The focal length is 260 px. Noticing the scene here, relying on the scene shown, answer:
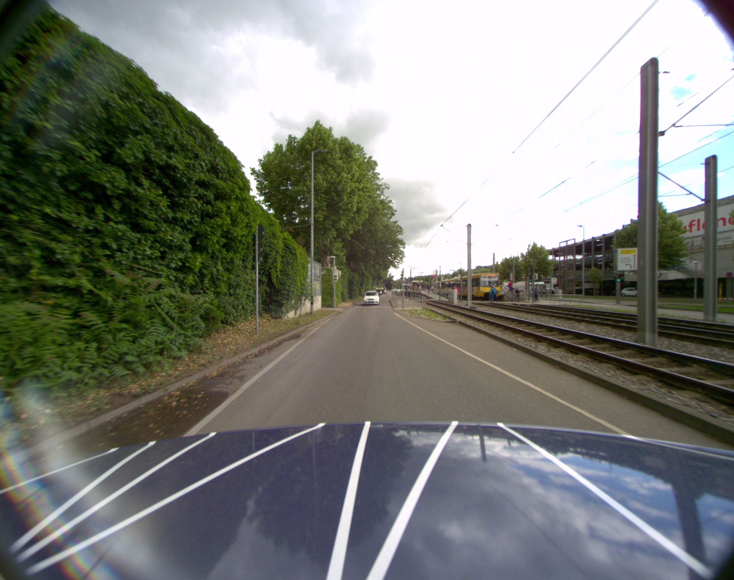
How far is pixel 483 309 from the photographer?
61.4 feet

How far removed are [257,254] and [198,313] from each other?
9.77ft

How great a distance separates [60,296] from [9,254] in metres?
0.65

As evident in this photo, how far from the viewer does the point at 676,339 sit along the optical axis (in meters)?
7.51

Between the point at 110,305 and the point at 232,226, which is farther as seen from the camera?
the point at 232,226

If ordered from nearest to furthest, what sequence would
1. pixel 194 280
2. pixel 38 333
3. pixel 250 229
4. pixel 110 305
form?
pixel 38 333 → pixel 110 305 → pixel 194 280 → pixel 250 229

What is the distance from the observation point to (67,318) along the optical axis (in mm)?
3425

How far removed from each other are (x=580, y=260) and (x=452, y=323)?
56.9m

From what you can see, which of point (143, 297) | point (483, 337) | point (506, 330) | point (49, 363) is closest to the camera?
point (49, 363)

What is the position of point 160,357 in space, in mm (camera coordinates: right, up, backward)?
(-3630, -1126, -4495)

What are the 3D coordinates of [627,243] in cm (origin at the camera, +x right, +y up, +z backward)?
(3032, 580, -3012)

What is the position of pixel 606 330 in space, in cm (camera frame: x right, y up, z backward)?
(881, -139, -952)

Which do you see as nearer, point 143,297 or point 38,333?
point 38,333

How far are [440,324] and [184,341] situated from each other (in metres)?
9.45

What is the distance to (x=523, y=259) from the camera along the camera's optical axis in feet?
175

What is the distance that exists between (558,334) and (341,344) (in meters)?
7.22

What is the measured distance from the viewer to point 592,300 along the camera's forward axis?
32.3 meters

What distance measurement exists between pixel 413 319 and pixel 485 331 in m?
4.82

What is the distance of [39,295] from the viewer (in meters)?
3.20

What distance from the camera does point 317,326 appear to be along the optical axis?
40.7ft

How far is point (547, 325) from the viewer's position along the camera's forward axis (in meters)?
11.0

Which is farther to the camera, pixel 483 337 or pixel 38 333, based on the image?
pixel 483 337

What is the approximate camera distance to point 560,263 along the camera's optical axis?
57.8 m
